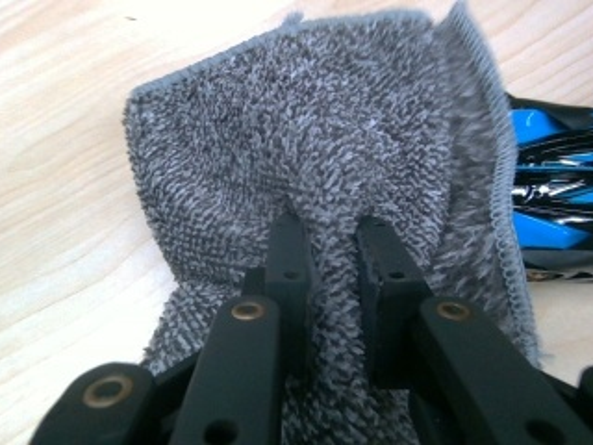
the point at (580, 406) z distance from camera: 2.2 inches
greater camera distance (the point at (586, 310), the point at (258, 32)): the point at (258, 32)
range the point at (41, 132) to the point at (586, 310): 9.3 inches
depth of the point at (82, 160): 6.7 inches
